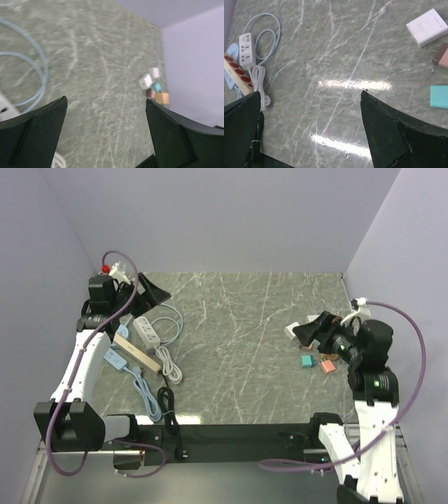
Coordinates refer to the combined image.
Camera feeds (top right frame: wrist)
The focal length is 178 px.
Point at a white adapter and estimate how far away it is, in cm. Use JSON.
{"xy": [426, 27], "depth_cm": 34.3}
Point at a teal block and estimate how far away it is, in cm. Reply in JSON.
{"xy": [442, 97], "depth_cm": 31.2}
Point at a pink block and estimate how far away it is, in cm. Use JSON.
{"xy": [446, 57], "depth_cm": 32.0}
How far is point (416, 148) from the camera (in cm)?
6.3
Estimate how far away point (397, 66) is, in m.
0.39
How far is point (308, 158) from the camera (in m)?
0.47
